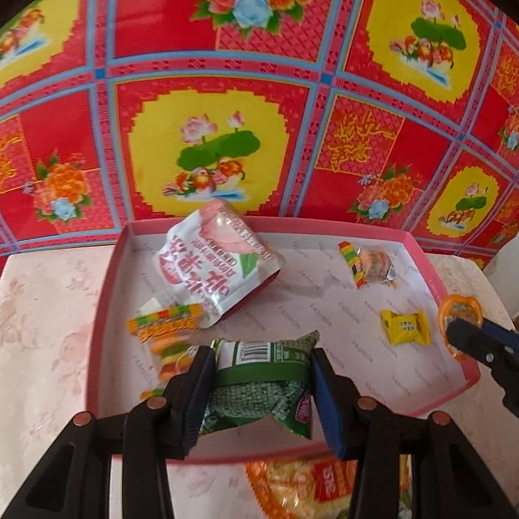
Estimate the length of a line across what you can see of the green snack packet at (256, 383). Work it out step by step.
Physical span ≈ 3.9 cm
Edges: (216, 382), (310, 385)
Span in pixels = √((310 - 216)² + (385 - 382)²) = 94 px
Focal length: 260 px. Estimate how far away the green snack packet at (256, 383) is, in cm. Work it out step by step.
Depth = focal length × physical span / span in pixels = 260 × 3.9 / 94 = 10.8 cm
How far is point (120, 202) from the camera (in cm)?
18.3
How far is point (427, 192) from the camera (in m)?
0.214
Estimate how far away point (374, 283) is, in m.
0.228
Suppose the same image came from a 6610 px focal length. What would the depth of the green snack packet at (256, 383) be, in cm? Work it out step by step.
Depth = focal length × physical span / span in pixels = 6610 × 3.9 / 94 = 274.2 cm
